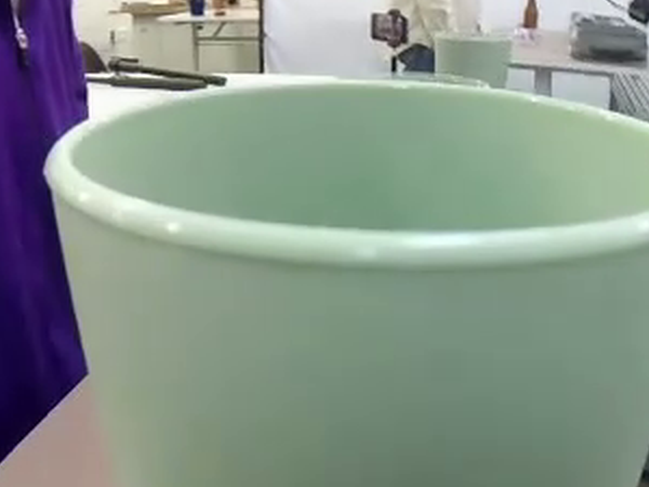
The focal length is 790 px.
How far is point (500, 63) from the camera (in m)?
0.825
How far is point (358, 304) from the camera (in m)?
0.060
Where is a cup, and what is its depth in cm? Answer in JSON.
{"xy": [477, 57], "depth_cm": 81.6}
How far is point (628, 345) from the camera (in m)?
0.070
